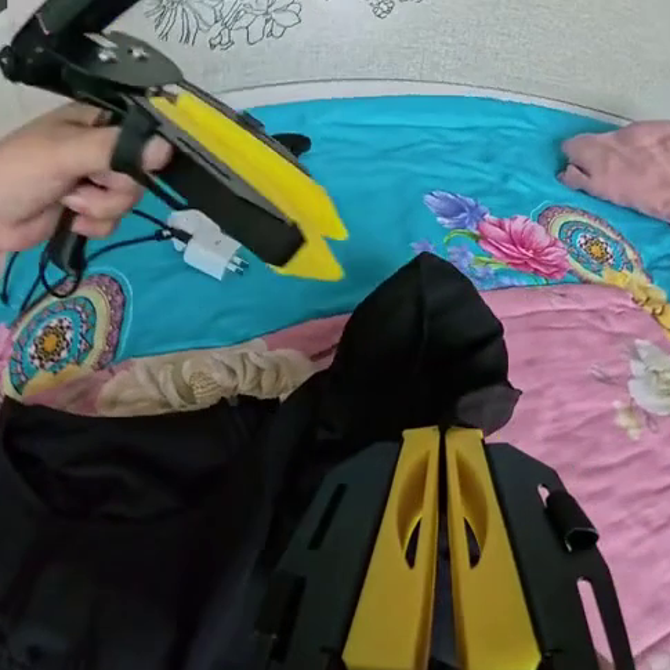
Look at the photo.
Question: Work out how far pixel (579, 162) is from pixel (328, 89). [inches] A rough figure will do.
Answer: About 19 in

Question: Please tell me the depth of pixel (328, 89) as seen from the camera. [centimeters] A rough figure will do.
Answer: About 70 cm

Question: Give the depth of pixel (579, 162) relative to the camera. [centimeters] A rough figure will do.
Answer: About 61 cm

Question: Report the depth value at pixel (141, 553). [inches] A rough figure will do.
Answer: About 9 in

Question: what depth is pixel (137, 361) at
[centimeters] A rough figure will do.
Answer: About 38 cm

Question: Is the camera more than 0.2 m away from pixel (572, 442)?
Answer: Yep

